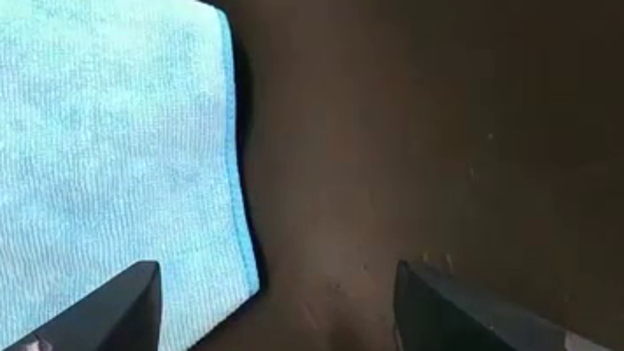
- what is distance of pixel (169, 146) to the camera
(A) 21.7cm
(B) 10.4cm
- A
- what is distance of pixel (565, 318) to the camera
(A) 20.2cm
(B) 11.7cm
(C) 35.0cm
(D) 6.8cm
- A
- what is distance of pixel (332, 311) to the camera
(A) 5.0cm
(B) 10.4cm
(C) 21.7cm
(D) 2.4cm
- C
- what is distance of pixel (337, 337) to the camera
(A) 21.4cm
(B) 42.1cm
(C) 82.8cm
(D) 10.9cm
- A
